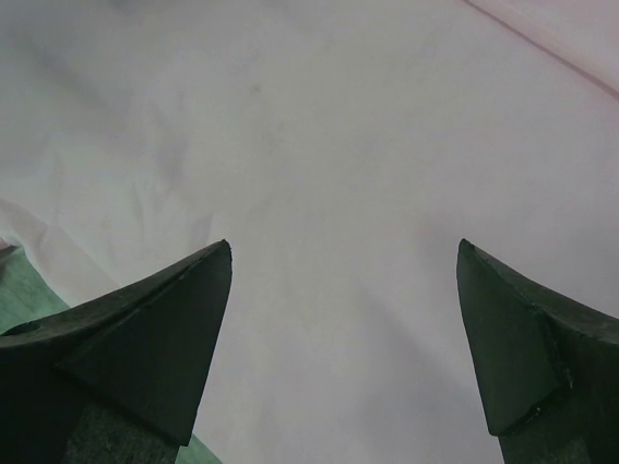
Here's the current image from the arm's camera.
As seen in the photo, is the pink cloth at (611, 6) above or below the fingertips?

Above.

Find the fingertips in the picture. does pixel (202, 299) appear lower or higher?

Lower.

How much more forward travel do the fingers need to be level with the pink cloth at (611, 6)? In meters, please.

0.138 m.

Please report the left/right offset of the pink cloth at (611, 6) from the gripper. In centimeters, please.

13.6 cm to the right.

